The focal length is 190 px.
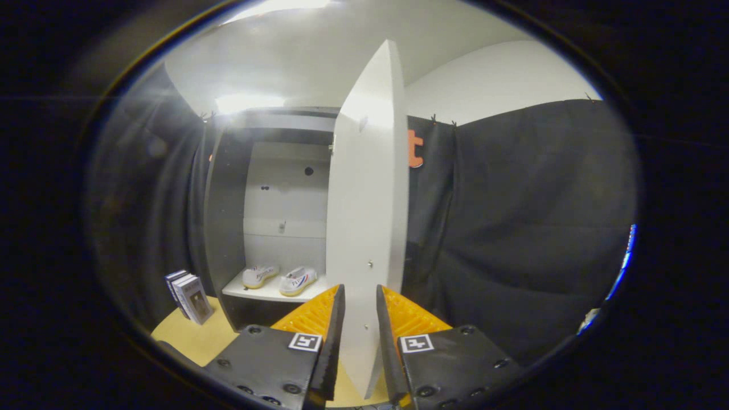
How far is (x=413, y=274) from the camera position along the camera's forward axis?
107.6 centimetres

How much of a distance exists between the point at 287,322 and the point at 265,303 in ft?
2.629

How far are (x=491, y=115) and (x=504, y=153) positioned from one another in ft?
1.183

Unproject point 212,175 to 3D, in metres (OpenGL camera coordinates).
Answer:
(-0.423, 0.113, -0.358)

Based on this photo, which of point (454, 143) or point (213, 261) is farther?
point (454, 143)

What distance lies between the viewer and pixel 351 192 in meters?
0.248

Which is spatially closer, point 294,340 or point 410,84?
point 294,340

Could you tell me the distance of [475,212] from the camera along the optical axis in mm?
886

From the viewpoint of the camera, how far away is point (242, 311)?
1.661 feet

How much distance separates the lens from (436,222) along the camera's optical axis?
1063 mm

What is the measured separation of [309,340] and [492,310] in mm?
996

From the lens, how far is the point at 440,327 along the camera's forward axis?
0.081m

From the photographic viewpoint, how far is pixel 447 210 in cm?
105.7

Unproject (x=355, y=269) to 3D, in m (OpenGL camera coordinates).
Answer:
(-0.017, -0.078, -0.212)

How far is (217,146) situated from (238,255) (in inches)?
18.16

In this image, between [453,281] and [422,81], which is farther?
[422,81]

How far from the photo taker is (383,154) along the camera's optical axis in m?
0.165
